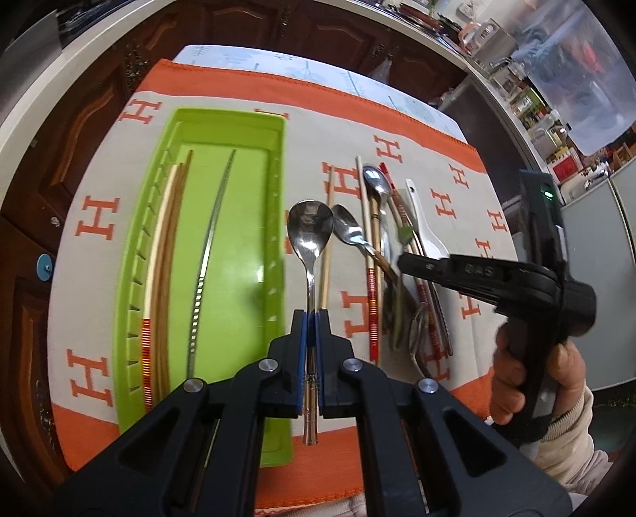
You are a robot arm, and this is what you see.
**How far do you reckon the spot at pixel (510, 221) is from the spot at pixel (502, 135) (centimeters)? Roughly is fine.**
around 31 cm

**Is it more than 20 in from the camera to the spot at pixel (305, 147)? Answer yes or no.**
no

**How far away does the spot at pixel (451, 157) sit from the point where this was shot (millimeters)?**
around 400 mm

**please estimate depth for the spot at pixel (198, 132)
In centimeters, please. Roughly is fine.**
around 22 cm

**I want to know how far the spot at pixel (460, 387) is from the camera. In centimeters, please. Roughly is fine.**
around 23 cm

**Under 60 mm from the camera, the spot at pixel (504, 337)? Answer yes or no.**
no

